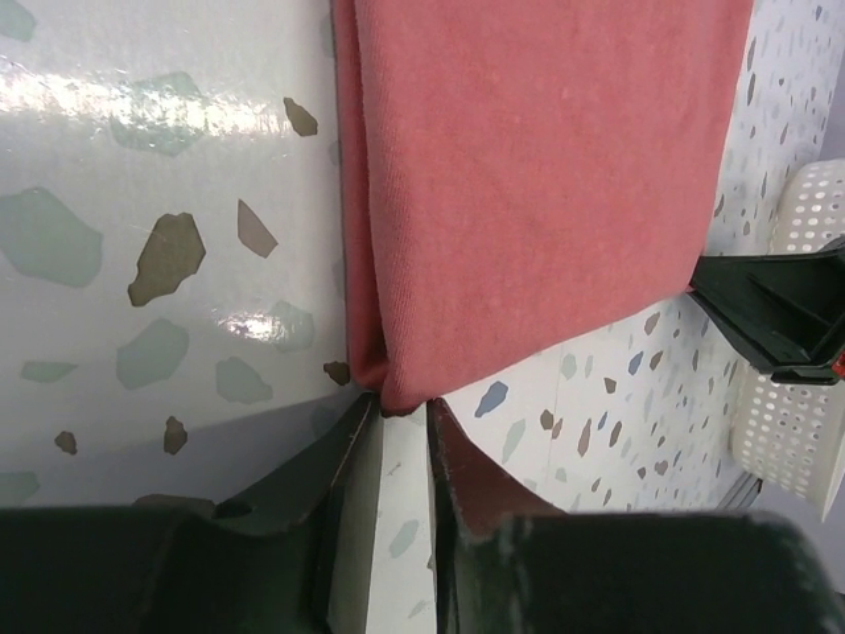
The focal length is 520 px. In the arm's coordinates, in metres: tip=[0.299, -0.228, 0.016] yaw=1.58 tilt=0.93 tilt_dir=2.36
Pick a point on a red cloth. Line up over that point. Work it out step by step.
Red cloth: pixel (532, 144)
Spot straight below the gripper: (402, 406)
Offset right in the image ≈ 0.047 m
Offset up in the image ≈ 0.075 m
Image right, in the arm's axes = (cos(yaw), sin(yaw)) = (cos(1.58), sin(1.58)) = (-0.009, 1.000)
Image up, in the arm's axes = (-sin(yaw), cos(yaw)) = (-1.000, -0.009)
Move = offset right × image right + offset up × image up = 0.047 × (-0.009, 1.000) + 0.075 × (-1.000, -0.009) = (-0.075, 0.046) m
Target = tip + move = (0.299, -0.228) + (-0.075, 0.046) = (0.224, -0.182) m
Distance to move = √((-0.075)² + 0.046²) = 0.088 m
Lined up before the move (within 0.02 m)? 0.088 ≥ 0.02, so no
